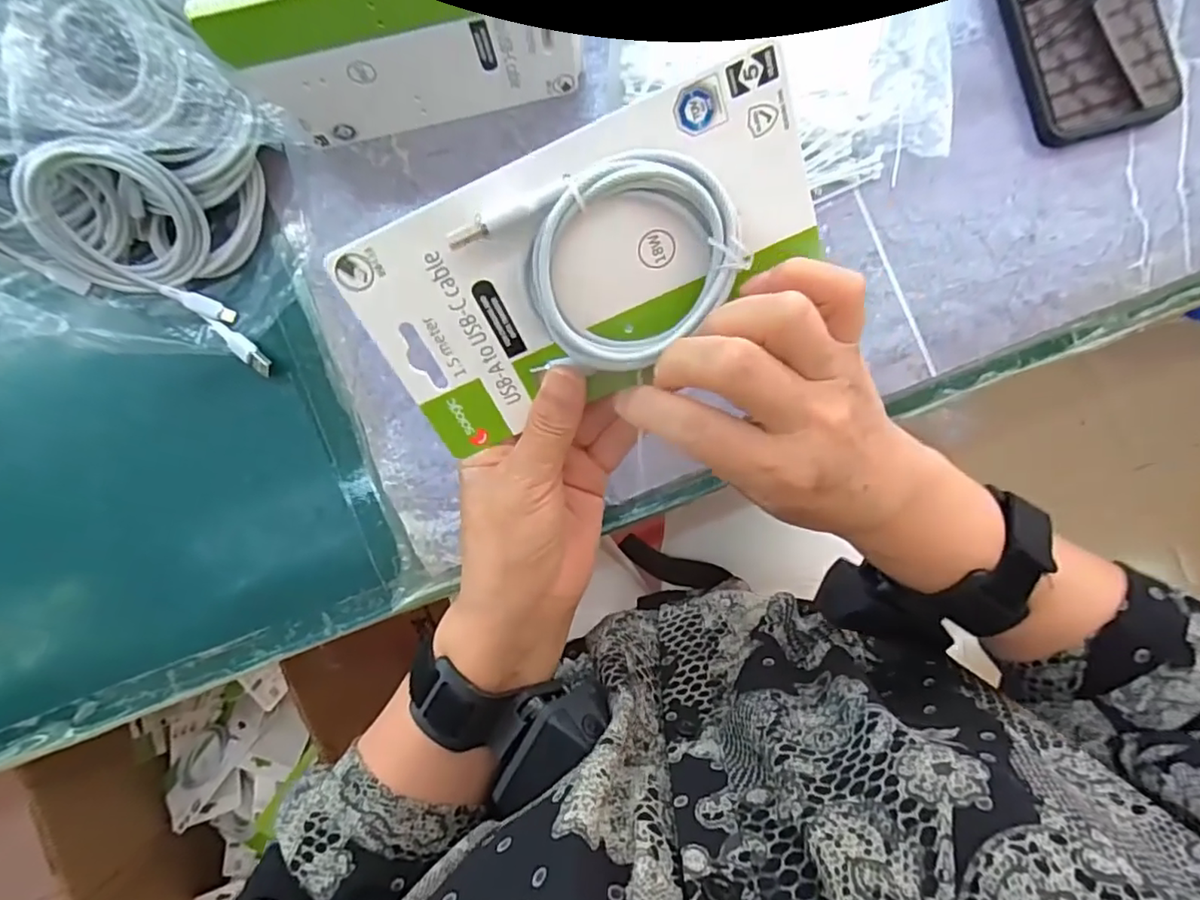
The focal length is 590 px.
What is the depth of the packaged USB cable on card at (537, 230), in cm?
23.0
